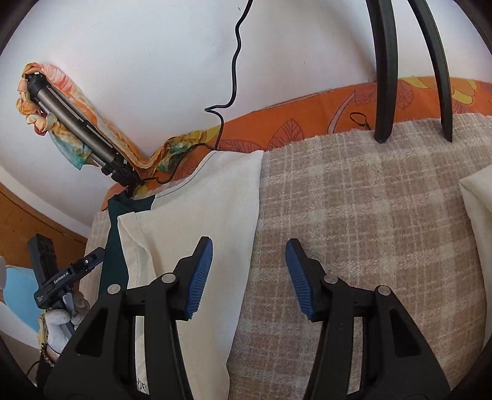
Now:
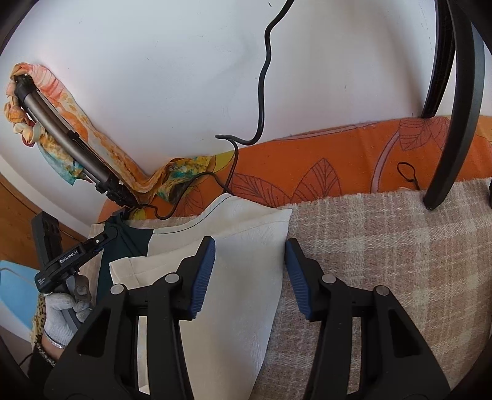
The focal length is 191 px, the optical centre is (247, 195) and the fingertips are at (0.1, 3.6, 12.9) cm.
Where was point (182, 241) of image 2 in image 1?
[180, 195]
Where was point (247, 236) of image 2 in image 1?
[229, 174]
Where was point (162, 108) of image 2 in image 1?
[161, 93]
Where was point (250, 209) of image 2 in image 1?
[231, 156]
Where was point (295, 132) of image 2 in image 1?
[269, 104]
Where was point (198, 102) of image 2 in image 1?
[189, 85]
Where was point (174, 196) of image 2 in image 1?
[173, 167]
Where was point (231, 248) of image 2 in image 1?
[218, 186]
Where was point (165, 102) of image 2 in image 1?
[163, 87]
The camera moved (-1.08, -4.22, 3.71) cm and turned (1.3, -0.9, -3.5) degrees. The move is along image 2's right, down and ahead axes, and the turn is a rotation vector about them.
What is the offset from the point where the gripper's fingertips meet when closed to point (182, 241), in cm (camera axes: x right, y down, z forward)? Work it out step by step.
In image 1: (180, 195)
Lens distortion: small
Corrected for the turn = (180, 195) rotated by (-1.3, 0.9, 3.5) degrees = (183, 195)
Shift in y = 195 - 241 = -46 px
Pixels from centre = 195 - 195 = 0 px
Depth = (focal length × move down - pixels from centre × move ahead) / shift = (191 × (-4.22) - 0 × 3.71) / (-46) = (-806.02 - 0) / (-46) = -806.02 / (-46) = 17.5 cm
Right of the camera ≈ -6.4 cm
Down from the camera ≈ 4.5 cm
From the fingertips = (right, down, depth) - fingertips = (-6.4, 4.5, 17.5) - (0.1, 3.6, 12.9) = (-6.5, 0.9, 4.6) cm
Between the fingers? no
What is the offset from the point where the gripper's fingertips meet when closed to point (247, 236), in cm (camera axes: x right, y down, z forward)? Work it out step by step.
In image 1: (229, 174)
Lens distortion: small
Corrected for the turn = (229, 174) rotated by (-1.3, 0.9, 3.5) degrees = (233, 177)
Shift in y = 177 - 236 = -59 px
Pixels from centre = 177 - 195 = -18 px
Depth = (focal length × move down - pixels from centre × move ahead) / shift = (191 × (-4.22) - (-18) × 3.71) / (-59) = (-806.02 - (-66.78)) / (-59) = -739.24 / (-59) = 12.5 cm
Right of the camera = (x - centre x) × depth / focal length = (247 - 247) × 12.5 / 191 = 0.0 cm
Down from the camera = (y - centre y) × depth / focal length = (236 - 195) × 12.5 / 191 = 2.7 cm
From the fingertips = (right, down, depth) - fingertips = (0.0, 2.7, 12.5) - (0.1, 3.6, 12.9) = (-0.1, -0.9, -0.4) cm
Between the fingers? yes
